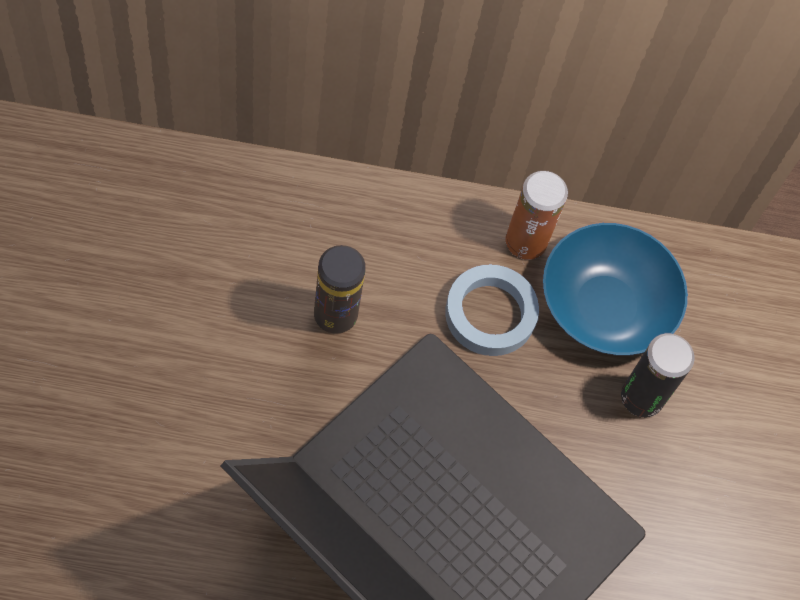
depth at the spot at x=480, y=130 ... 2.28 meters.
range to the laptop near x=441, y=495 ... 1.59 meters.
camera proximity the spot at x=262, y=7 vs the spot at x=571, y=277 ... The spot at x=571, y=277.
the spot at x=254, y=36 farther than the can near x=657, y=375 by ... 0.58 meters.
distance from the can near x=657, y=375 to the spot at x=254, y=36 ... 0.91 meters.
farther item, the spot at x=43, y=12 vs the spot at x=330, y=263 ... The spot at x=43, y=12.
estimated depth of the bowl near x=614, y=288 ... 1.74 meters.
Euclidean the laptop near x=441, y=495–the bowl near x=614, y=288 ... 0.35 meters.
